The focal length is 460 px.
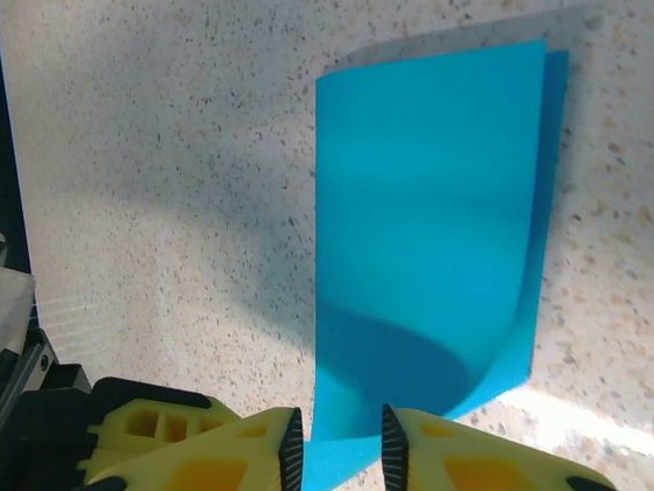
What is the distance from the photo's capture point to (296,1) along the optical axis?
7.66 inches

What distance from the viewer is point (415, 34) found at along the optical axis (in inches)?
6.15

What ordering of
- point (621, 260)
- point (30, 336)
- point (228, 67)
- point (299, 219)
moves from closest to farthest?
1. point (621, 260)
2. point (30, 336)
3. point (299, 219)
4. point (228, 67)

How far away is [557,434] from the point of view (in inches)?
5.45

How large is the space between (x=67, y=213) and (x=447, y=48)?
16.90 inches

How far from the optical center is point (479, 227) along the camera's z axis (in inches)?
5.78

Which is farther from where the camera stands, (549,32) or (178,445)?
(549,32)

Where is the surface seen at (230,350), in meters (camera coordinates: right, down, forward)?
(-0.057, 0.062, 0.270)

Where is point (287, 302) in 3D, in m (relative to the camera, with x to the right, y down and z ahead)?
(-0.019, 0.028, 0.225)

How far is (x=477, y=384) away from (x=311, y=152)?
0.115 metres

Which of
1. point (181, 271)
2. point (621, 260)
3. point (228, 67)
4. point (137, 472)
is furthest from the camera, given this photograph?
point (181, 271)

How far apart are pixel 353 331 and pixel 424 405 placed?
0.137ft

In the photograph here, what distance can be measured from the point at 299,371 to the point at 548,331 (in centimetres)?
12.6

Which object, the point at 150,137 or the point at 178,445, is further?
the point at 150,137

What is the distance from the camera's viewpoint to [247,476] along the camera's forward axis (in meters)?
0.063

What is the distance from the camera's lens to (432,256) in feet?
0.527

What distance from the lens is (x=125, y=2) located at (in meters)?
0.305

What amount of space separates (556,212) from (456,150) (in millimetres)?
37

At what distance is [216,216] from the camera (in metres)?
0.261

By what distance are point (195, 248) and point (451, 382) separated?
0.595 feet

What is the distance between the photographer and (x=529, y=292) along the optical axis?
139 millimetres

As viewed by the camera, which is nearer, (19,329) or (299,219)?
(19,329)

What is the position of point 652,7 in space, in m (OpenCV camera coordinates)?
(0.079, -0.057, 0.110)
